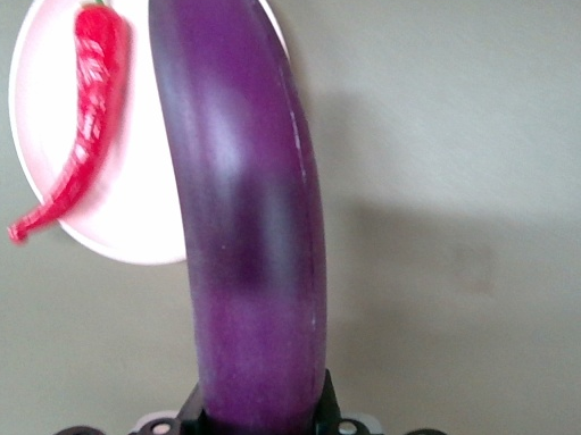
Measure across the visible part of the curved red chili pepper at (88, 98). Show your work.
Physical size ≈ 14.2 cm
Edges: (48, 224), (116, 13)
Apparent size = √((116 - 48)² + (224 - 13)²) = 222 px
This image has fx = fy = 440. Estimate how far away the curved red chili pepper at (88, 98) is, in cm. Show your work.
Depth = focal length · physical size / apparent size = 440 · 14.2 / 222 = 28.1 cm
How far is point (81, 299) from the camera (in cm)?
32.9
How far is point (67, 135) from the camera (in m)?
0.31
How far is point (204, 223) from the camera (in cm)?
9.0
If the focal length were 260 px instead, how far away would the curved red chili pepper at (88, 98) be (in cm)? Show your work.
Depth = focal length · physical size / apparent size = 260 · 14.2 / 222 = 16.6 cm
